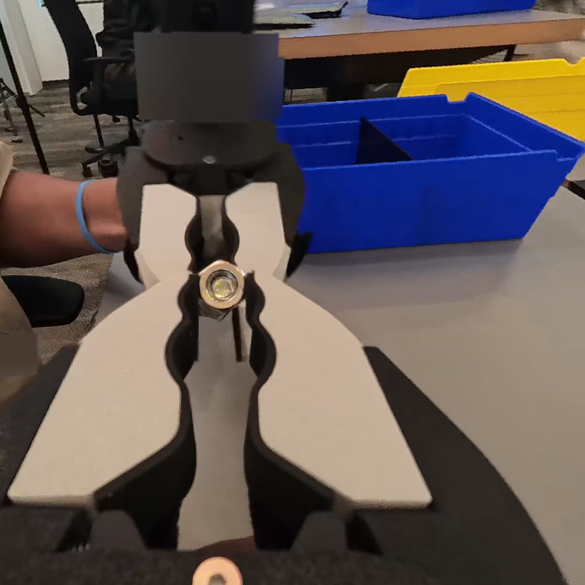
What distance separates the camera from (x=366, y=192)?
1.331 feet

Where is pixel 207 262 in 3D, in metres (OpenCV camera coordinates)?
(-0.053, -0.017, 0.231)

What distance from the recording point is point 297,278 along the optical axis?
417mm

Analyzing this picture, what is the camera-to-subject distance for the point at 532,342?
36.6 cm

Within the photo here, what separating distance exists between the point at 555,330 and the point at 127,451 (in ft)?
1.299

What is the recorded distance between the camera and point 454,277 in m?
0.433

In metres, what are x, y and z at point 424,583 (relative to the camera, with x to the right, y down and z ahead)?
(0.015, 0.036, 0.052)

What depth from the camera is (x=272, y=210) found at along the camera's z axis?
0.639 feet

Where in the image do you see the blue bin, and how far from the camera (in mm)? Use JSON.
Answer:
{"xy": [443, 181], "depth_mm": 415}

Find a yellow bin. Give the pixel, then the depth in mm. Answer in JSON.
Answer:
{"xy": [520, 88], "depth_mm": 653}

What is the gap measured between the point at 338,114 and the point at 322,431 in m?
0.549

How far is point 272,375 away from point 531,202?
1.485 feet

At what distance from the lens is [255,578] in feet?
0.159

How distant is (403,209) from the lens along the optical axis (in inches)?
16.95

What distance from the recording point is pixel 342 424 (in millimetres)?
77
